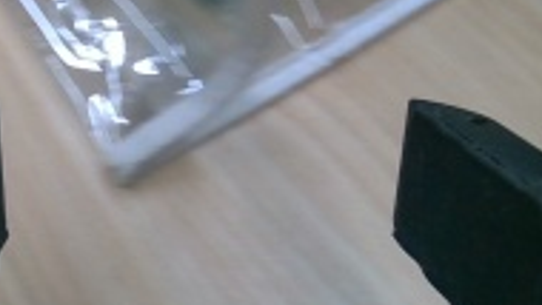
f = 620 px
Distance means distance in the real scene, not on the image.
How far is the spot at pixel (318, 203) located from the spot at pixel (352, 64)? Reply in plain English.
As the crow flies, the spot at pixel (318, 203) to the spot at pixel (352, 64) is 6.3 cm.
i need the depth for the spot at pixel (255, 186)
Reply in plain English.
Along the camera's viewing axis, the spot at pixel (255, 186) is 20.4 cm out.
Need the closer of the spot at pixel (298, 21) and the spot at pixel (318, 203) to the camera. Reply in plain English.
Depth-wise, of the spot at pixel (298, 21) and the spot at pixel (318, 203), the nearer is the spot at pixel (318, 203).
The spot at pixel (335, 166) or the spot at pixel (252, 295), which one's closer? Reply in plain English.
Weighing the spot at pixel (252, 295) against the spot at pixel (335, 166) for camera distance, the nearer is the spot at pixel (252, 295).
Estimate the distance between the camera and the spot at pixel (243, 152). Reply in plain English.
The z-distance from the camera to the spot at pixel (243, 152) is 21.0 cm.
